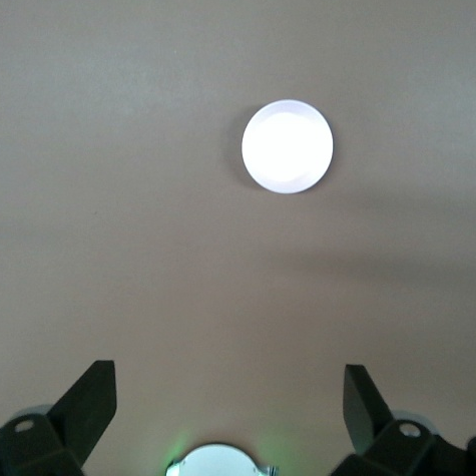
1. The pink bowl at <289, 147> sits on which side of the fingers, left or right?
Right!
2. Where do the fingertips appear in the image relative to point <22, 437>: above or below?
Above
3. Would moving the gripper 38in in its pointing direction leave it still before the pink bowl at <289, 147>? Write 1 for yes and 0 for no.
0
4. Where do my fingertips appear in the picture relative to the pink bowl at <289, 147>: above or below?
Below
